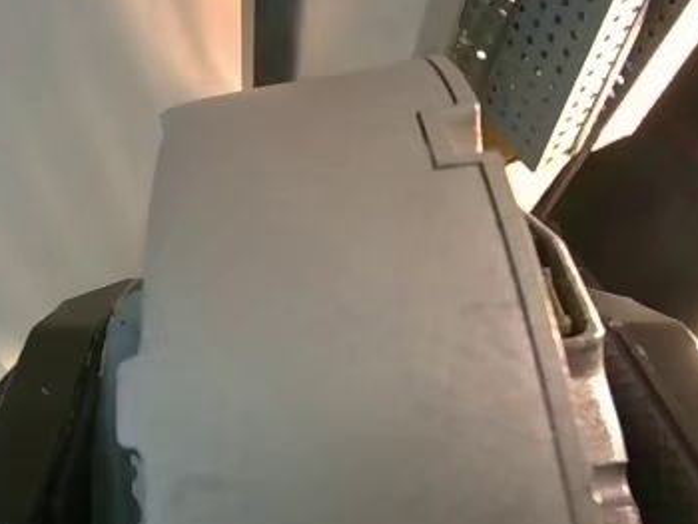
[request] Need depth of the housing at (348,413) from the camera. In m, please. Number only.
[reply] 0.06
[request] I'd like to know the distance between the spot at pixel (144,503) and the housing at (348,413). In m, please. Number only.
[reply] 0.02
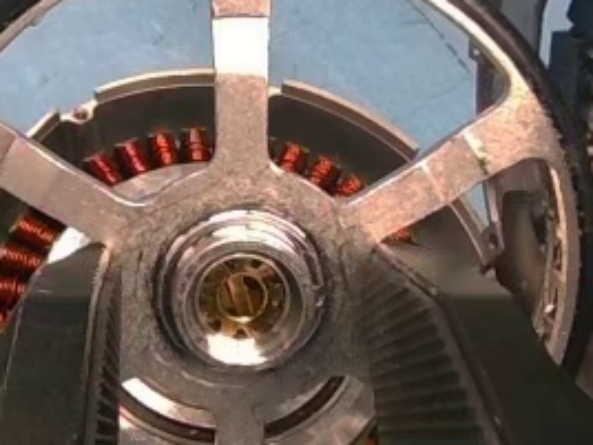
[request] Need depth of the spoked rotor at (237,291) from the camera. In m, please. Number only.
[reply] 0.10
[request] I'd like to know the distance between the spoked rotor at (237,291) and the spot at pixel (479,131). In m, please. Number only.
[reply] 0.03
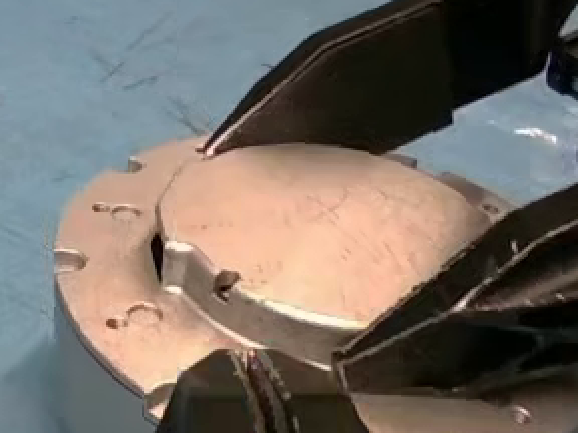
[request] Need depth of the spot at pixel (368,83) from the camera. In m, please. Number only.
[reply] 0.15
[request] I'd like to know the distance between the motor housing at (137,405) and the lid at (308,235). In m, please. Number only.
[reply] 0.04
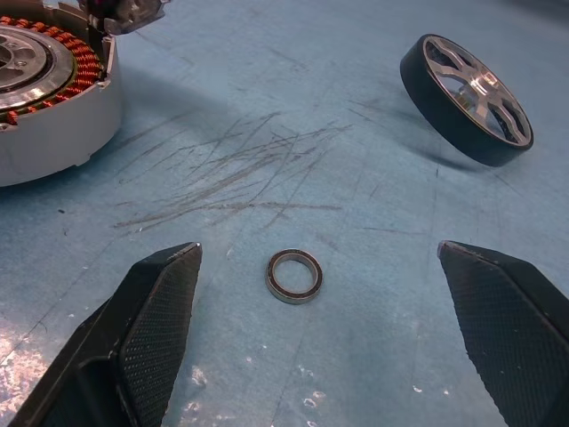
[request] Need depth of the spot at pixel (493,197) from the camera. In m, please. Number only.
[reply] 0.18
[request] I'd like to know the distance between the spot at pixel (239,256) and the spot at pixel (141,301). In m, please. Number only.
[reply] 0.06
